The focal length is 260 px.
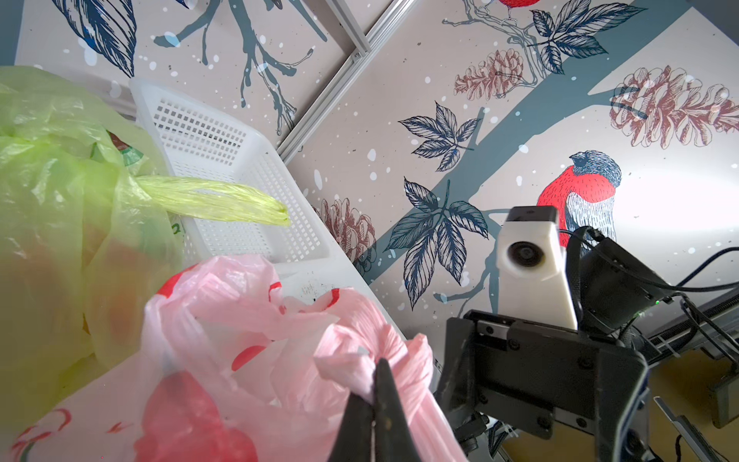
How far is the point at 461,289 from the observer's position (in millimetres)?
754

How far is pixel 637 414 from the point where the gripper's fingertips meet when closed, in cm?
14.5

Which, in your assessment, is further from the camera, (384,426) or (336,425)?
(336,425)

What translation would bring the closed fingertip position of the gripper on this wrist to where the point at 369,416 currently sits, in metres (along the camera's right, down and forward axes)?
(0.000, -0.001, -0.024)

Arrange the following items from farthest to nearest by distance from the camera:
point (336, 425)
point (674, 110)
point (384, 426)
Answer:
1. point (674, 110)
2. point (336, 425)
3. point (384, 426)

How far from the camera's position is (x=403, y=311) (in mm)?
821

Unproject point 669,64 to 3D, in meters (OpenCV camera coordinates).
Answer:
(0.657, -0.329, 0.562)

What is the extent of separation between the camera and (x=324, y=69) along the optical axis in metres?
0.796

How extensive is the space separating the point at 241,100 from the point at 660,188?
1021 mm

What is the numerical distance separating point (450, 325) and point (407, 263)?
60.7 cm

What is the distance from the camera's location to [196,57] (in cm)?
53.4

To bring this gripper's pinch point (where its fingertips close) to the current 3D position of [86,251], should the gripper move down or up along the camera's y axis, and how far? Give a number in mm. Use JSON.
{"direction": "up", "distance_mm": 33}

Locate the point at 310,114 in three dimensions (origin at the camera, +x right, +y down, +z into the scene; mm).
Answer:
(-189, -342, 852)

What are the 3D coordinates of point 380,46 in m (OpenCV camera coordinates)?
(0.037, -0.500, 0.771)

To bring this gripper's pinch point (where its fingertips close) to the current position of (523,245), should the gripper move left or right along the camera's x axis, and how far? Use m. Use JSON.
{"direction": "right", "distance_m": 0.104}

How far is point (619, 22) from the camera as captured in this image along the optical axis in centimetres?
58.6

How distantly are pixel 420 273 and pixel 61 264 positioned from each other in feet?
2.392

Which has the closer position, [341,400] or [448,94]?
[341,400]

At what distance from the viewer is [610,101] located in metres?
0.603

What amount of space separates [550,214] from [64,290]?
33.5 cm

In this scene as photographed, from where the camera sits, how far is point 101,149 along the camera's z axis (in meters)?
0.177

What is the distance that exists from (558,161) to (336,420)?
0.767m

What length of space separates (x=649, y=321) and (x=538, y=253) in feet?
2.370

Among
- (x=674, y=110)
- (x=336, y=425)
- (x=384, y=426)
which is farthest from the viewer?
(x=674, y=110)

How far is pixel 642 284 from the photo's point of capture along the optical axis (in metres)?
0.199

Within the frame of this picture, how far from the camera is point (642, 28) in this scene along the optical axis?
573 millimetres
